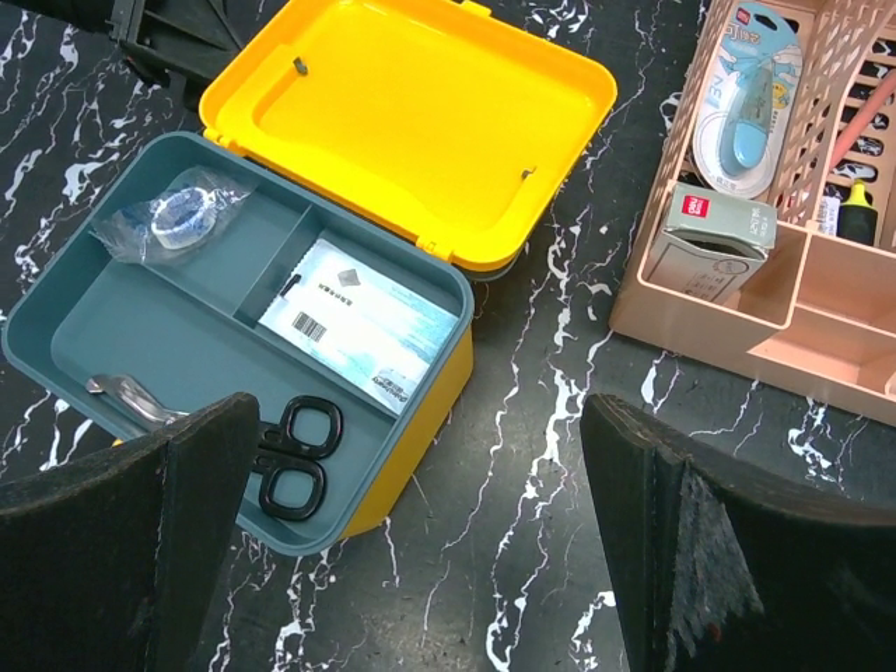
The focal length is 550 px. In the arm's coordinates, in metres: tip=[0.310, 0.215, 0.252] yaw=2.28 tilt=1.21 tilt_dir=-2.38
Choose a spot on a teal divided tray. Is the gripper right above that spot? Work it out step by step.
Teal divided tray: at (175, 328)
Where the gripper would land: (473, 476)
Offset right in the picture ≈ -0.156 m
Offset up in the picture ≈ 0.073 m
Picture right, in the arm's axes = (cos(yaw), sin(yaw)) = (cos(2.28), sin(2.28)) = (-0.651, 0.759)
Picture up, in the arm's axes = (-sin(yaw), cos(yaw)) = (-0.759, -0.651)
Move = offset right * picture right + offset up * picture up = -0.156 * (-0.651, 0.759) + 0.073 * (-0.759, -0.651) = (0.046, -0.166) m
New position = tip + move = (0.310, 0.215) + (0.046, -0.166) = (0.356, 0.049) m
Distance to move = sqrt(0.046^2 + (-0.166)^2) = 0.172 m
Lined up (within 0.02 m)? 0.172 >= 0.02, so no
